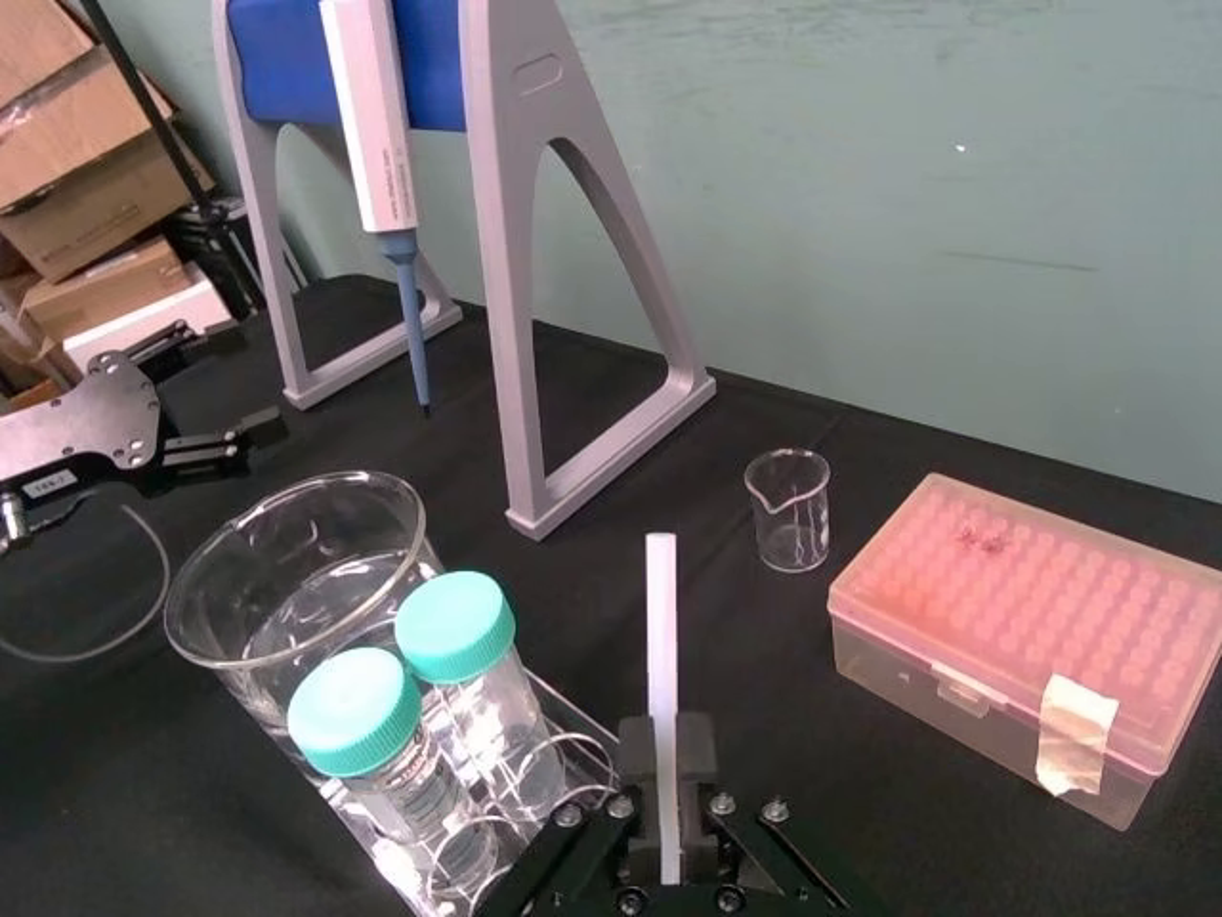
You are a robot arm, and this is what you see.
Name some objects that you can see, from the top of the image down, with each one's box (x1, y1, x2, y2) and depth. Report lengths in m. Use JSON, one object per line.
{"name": "gray pipette stand", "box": [214, 0, 716, 541], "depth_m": 0.326}
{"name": "cardboard box", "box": [0, 48, 151, 210], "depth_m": 1.398}
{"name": "cardboard box", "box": [0, 130, 189, 281], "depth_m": 1.483}
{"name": "cardboard box", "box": [21, 237, 189, 340], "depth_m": 1.490}
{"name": "cardboard box", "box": [63, 264, 231, 373], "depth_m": 1.522}
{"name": "small glass beaker", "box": [745, 449, 831, 573], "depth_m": 0.369}
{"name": "small glass beaker", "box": [166, 472, 441, 785], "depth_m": 0.311}
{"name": "pink pipette tip box", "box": [829, 474, 1222, 829], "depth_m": 0.270}
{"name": "glass bottle with teal cap", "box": [395, 571, 565, 825], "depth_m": 0.216}
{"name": "glass bottle with teal cap", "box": [286, 648, 498, 904], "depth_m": 0.199}

